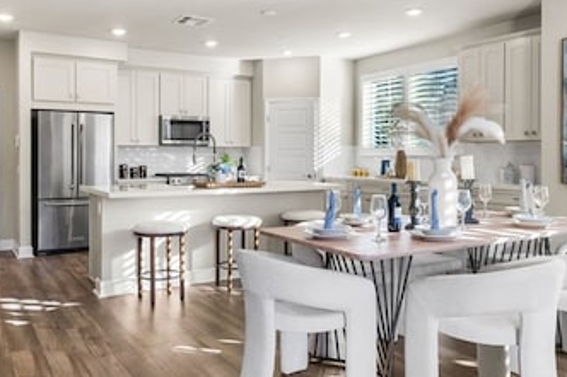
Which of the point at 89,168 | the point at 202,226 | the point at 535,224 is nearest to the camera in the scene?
the point at 535,224

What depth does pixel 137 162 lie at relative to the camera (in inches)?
303

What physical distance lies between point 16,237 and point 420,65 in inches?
219

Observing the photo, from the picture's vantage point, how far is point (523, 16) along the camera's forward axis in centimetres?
568

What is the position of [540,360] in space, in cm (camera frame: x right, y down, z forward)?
(102, 68, 223)

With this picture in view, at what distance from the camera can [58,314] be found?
13.4 feet

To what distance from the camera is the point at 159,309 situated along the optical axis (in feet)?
13.9

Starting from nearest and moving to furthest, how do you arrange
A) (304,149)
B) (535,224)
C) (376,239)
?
(376,239), (535,224), (304,149)

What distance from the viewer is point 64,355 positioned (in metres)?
3.25

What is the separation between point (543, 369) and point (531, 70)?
3.79m

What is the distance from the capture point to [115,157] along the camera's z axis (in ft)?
23.3

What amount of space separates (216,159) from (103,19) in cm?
295

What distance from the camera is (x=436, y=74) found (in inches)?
269

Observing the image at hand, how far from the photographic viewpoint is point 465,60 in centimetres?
592

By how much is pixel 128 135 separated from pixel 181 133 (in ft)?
2.40

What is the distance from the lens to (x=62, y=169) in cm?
645

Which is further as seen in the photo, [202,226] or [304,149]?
[304,149]

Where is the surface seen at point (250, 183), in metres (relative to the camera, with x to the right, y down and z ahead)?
(-0.35, -0.06, 5.63)

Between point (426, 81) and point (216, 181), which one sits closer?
point (216, 181)

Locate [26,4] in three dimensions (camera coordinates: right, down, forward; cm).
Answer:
(-246, -176, 510)

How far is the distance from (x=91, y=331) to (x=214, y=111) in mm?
4760

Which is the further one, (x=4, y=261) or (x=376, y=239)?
(x=4, y=261)

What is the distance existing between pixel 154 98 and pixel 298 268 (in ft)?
19.0
